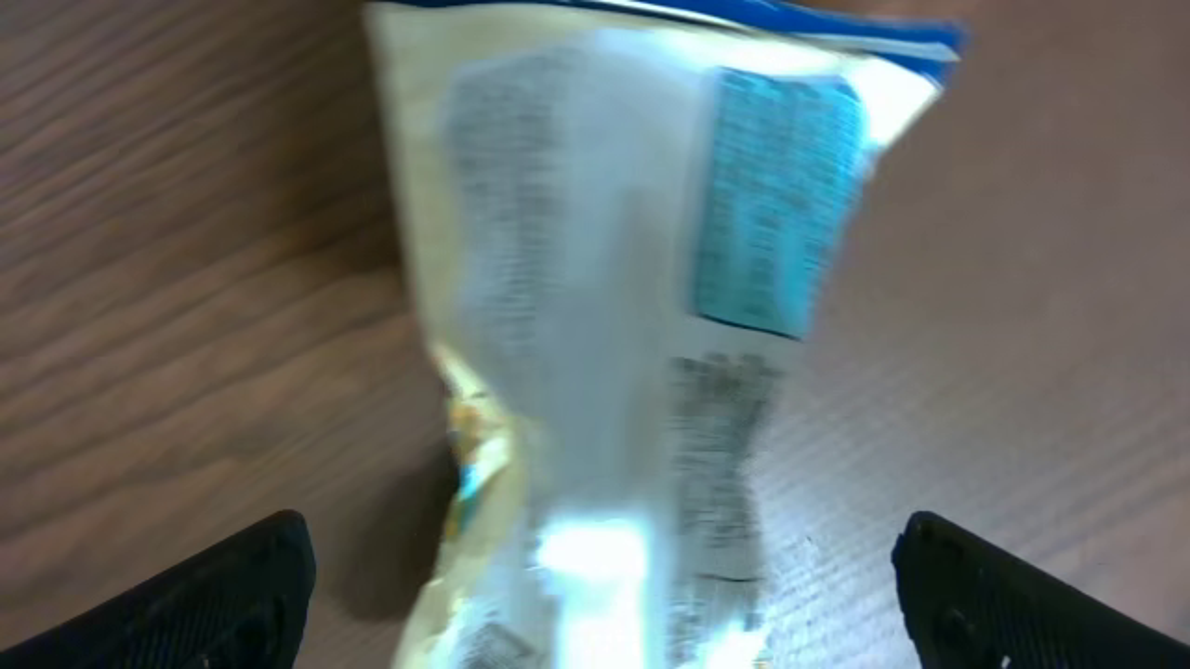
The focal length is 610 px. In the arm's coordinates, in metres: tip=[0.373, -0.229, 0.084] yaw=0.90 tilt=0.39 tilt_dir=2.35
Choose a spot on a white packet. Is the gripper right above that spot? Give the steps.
White packet: at (634, 151)
Spot straight below the gripper: (580, 426)
Error right in the image ~ 0.009 m
Error up in the image ~ 0.070 m
Image right, in the arm's axes = (cos(yaw), sin(yaw)) = (cos(0.90), sin(0.90)) = (0.622, 0.783)
Image up, in the arm's axes = (-sin(yaw), cos(yaw)) = (-0.783, 0.622)
Move = error right * image right + error up * image up = 0.009 * (0.622, 0.783) + 0.070 * (-0.783, 0.622) = (-0.049, 0.051) m
Goal = tip + move = (0.373, -0.229) + (-0.049, 0.051) = (0.324, -0.178) m
Length of the move = sqrt((-0.049)**2 + 0.051**2) = 0.071 m
Lined up (within 0.02 m)? 0.071 >= 0.02, so no
